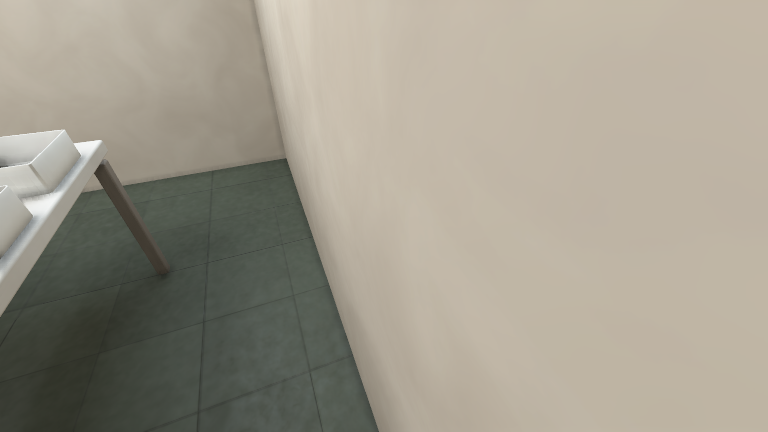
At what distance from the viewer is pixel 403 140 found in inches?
14.16

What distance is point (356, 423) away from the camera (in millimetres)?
1171

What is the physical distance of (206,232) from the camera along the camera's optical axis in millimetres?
2035

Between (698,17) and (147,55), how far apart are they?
2.783 meters

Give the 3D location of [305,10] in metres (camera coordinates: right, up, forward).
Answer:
(-0.170, 0.446, 0.688)

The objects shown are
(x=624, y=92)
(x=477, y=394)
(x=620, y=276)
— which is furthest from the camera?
(x=477, y=394)

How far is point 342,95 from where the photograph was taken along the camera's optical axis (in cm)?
56.2

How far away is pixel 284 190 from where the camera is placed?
242.9 cm

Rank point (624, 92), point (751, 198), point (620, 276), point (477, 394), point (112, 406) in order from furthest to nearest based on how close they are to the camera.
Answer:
point (112, 406)
point (477, 394)
point (620, 276)
point (624, 92)
point (751, 198)

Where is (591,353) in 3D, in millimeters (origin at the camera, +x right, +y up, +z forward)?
(119, -79, 182)

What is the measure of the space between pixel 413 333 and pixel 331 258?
86.1 centimetres

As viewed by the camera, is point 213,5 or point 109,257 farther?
point 213,5

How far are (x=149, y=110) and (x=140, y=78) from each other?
0.710 ft

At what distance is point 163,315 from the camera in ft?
5.055

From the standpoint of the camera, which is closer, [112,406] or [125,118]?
[112,406]

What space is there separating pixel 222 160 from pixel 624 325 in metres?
2.950

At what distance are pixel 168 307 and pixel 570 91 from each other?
190.9cm

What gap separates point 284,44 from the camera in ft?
3.782

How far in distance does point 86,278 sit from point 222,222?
732 mm

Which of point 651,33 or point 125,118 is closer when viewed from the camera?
point 651,33

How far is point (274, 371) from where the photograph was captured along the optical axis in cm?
132.4

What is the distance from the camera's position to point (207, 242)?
1.959 meters

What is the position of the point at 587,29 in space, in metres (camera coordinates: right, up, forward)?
(0.092, 0.084, 0.143)
